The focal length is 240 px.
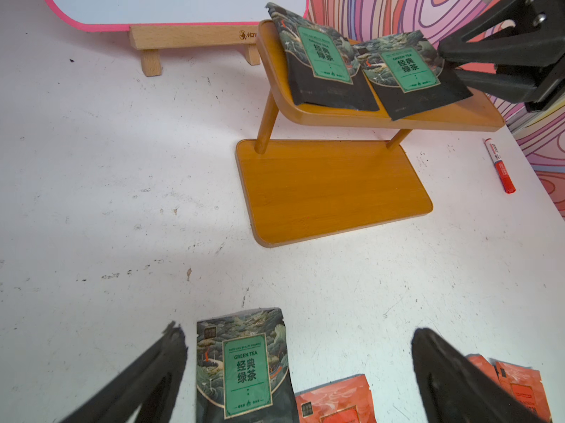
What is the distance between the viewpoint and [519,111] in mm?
653

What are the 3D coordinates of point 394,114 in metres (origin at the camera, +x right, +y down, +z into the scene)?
(0.093, -0.075, 0.188)

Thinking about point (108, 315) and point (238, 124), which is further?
point (238, 124)

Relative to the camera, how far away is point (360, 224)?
30.3cm

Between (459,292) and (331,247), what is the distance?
0.660 ft

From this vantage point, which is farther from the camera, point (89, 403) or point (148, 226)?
point (148, 226)

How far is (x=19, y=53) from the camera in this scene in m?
0.273

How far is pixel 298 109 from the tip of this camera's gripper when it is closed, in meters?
0.127

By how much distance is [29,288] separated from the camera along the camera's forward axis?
192mm

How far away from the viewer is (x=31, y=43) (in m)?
0.283

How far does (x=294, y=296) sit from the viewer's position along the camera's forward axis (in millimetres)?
247

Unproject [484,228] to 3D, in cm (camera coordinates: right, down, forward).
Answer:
(35.9, 2.8, 39.6)

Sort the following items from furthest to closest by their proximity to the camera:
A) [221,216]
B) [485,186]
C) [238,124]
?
[485,186]
[238,124]
[221,216]

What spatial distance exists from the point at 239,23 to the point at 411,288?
16.10 inches

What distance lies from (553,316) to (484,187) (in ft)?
0.756

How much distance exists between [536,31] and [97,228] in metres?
0.383

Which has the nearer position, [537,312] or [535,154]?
[537,312]

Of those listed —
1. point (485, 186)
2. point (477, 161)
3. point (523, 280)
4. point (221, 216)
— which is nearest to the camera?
point (221, 216)

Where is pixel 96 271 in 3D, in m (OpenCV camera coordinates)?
(-0.153, 0.046, 0.208)

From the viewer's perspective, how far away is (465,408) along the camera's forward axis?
65 mm

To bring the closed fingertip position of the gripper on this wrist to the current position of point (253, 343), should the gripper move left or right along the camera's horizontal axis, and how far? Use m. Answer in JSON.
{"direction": "left", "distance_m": 0.032}

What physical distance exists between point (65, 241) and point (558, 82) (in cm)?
43.5

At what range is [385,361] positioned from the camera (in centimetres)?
24.5

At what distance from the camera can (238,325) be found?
218 mm

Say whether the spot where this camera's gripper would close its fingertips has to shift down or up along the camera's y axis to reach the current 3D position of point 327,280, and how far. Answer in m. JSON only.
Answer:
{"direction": "down", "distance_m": 0.024}

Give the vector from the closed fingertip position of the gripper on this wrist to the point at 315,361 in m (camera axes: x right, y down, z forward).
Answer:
(0.025, 0.086, 0.131)

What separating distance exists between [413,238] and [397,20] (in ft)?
1.468
